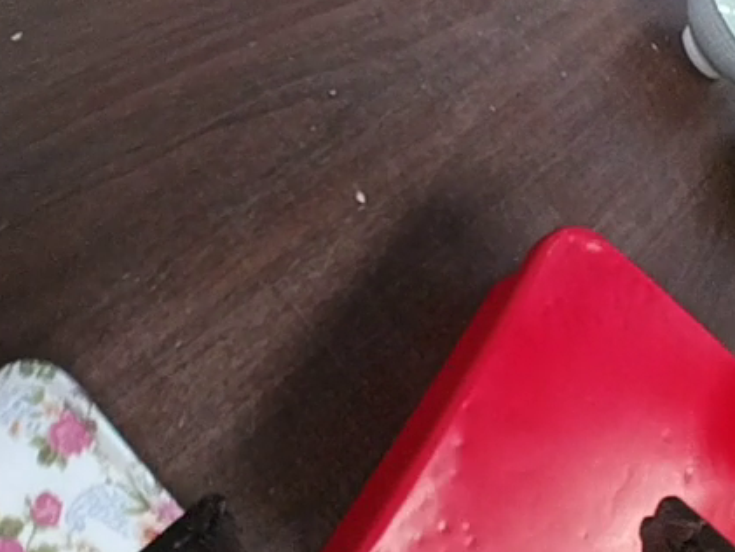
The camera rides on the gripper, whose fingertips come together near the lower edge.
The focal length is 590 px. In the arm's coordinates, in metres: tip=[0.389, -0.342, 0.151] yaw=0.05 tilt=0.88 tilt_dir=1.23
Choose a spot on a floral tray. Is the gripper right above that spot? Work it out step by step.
Floral tray: pixel (20, 500)
Spot straight below the gripper: (292, 478)
Gap right in the picture ≈ -0.105 m
Gap up in the picture ≈ -0.020 m
Picture right, in the arm's axes = (cos(yaw), sin(yaw)) = (cos(0.05), sin(0.05)) = (0.999, 0.050)
Picture up, in the arm's axes = (-sin(yaw), cos(yaw)) = (-0.050, 0.999)
Move = gap right × picture right + gap up × picture up = -0.105 × (0.999, 0.050) + (-0.020) × (-0.050, 0.999) = (-0.104, -0.025) m
Target = tip + move = (0.389, -0.342) + (-0.104, -0.025) = (0.285, -0.367) m
Distance to move = √((-0.104)² + (-0.025)²) = 0.107 m
Lined up (within 0.02 m)? 0.107 ≥ 0.02, so no
